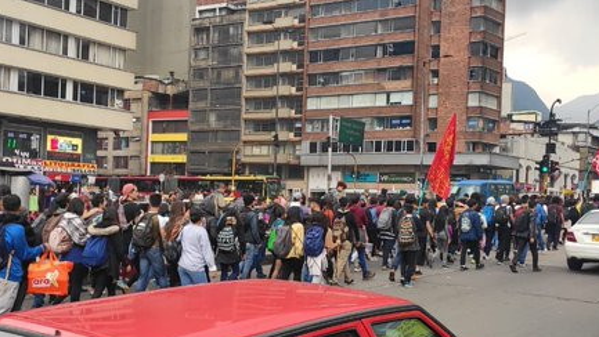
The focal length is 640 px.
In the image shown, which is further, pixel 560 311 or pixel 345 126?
pixel 345 126

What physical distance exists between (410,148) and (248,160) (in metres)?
20.4

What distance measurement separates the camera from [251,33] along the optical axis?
79556 mm

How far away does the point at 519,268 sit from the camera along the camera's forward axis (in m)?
15.6

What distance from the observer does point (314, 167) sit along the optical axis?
74547 millimetres

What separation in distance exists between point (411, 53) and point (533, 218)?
185 ft

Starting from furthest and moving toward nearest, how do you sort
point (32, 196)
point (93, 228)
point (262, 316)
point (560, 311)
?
point (32, 196)
point (560, 311)
point (93, 228)
point (262, 316)

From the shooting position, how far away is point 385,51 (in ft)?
233

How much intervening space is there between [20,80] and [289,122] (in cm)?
4064

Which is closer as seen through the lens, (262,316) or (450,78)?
(262,316)

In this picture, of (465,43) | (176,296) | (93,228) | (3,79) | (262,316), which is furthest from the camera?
(465,43)

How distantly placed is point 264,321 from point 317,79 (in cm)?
7324

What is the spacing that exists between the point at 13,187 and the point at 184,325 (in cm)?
2475

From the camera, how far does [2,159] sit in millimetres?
39743

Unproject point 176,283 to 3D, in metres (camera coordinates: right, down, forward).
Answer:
(-2.06, 1.93, 10.58)

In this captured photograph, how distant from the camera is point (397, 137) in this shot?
6981cm

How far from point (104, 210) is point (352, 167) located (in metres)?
66.4

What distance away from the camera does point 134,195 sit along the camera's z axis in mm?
12608

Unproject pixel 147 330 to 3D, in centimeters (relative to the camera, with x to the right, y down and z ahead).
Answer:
(-57, 60, 234)

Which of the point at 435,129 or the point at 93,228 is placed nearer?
the point at 93,228

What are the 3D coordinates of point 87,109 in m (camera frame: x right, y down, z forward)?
(-14.63, -4.05, 44.21)

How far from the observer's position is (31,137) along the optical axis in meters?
41.7

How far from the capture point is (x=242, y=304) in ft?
9.36
